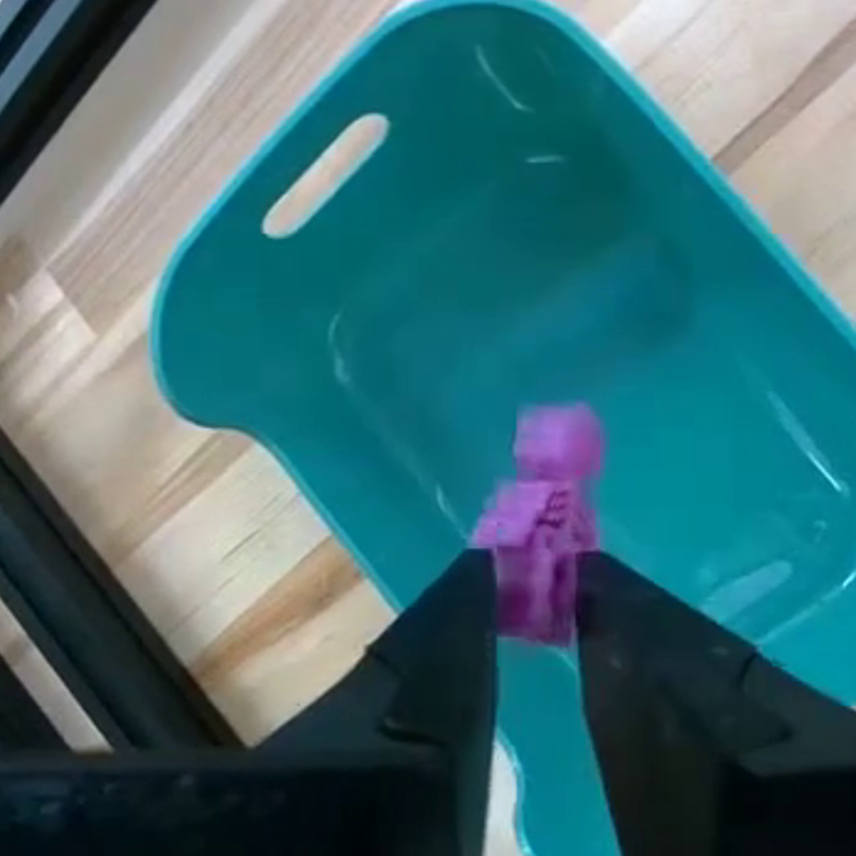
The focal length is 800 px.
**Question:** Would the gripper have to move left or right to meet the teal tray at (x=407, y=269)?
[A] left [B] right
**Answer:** [A] left

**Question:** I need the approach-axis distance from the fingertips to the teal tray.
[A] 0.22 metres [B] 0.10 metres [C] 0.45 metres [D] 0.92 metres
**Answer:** [B] 0.10 metres

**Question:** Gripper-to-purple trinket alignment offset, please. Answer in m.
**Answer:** left: 0.00 metres; up: 0.01 metres

